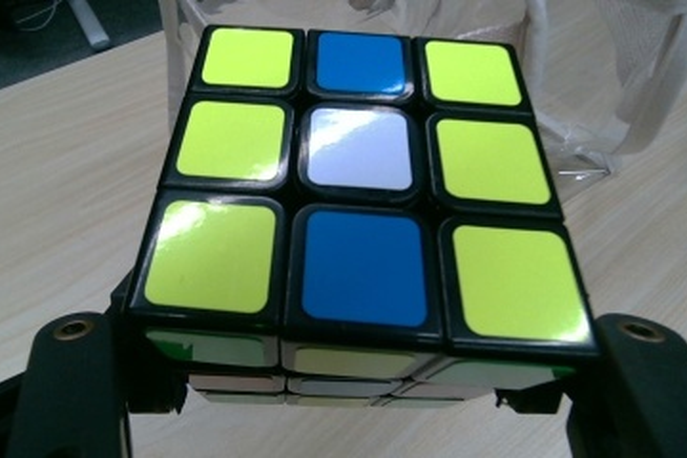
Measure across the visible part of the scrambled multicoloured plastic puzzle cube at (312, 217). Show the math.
Actual span: about 7.1 cm
Opposite edges: (153, 211), (565, 229)
Span in the image = sqrt((565 - 153)^2 + (229 - 211)^2) = 412 px
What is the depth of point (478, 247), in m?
0.068
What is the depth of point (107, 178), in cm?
30.2
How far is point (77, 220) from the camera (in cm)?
28.0
